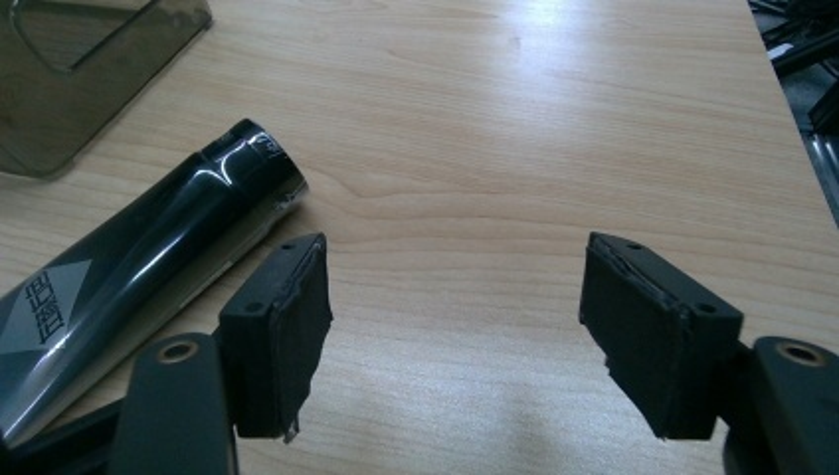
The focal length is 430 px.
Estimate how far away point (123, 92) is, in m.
0.221
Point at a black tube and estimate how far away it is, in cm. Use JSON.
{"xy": [103, 295], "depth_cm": 13.7}
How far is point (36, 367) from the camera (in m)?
0.128
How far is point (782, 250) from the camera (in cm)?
16.7
